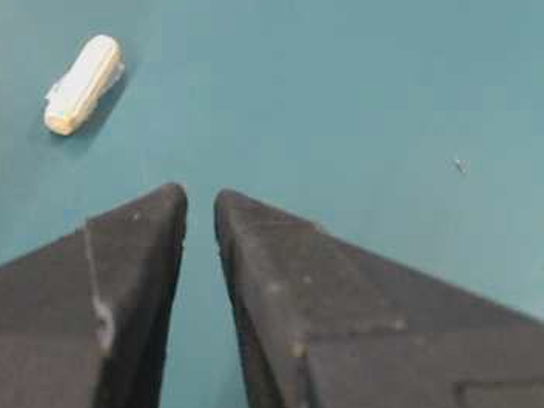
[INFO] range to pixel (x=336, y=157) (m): 0.216
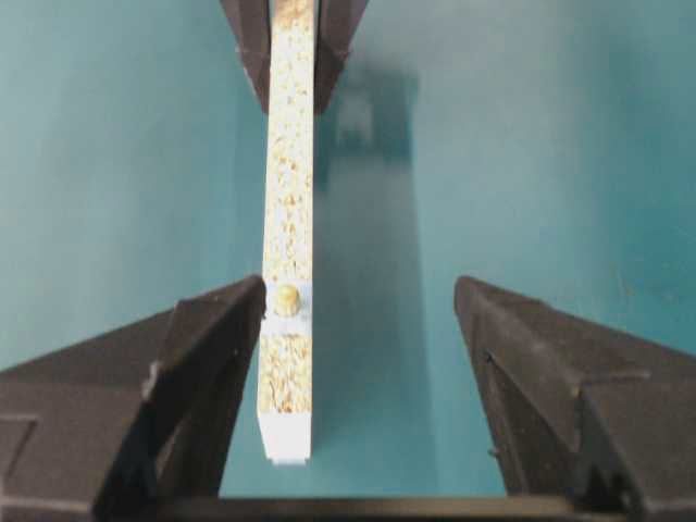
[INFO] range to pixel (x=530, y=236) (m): 0.287
